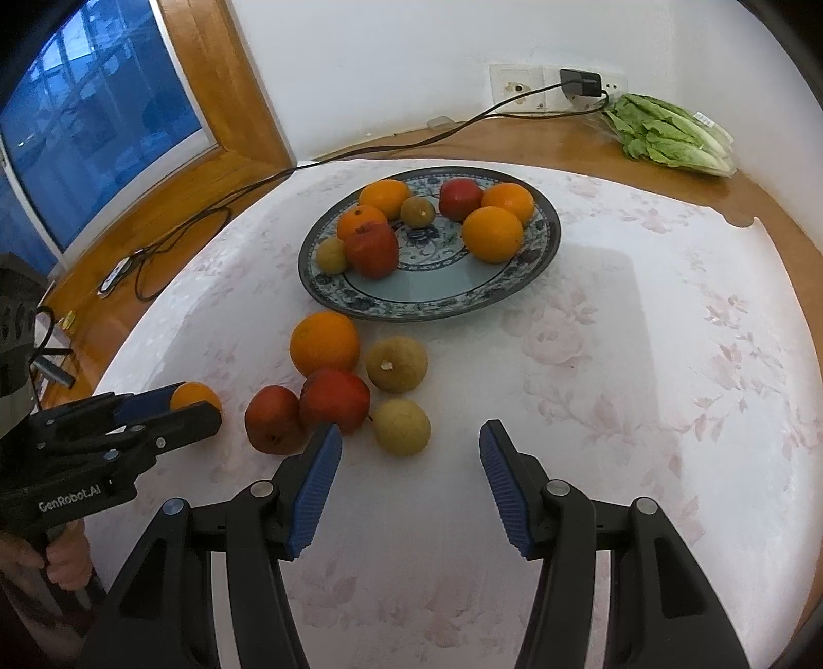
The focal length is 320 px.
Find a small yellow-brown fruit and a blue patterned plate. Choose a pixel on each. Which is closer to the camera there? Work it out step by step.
Small yellow-brown fruit: at (401, 426), depth ≈ 12.1 cm
Blue patterned plate: at (435, 282), depth ≈ 18.2 cm
Depths: 12.1 < 18.2
Answer: small yellow-brown fruit
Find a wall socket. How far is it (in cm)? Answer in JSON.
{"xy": [510, 80], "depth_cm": 34.2}
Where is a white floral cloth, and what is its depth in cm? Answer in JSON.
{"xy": [656, 365], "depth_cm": 12.6}
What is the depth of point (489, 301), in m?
0.148
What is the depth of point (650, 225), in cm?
18.4
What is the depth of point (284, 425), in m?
0.126
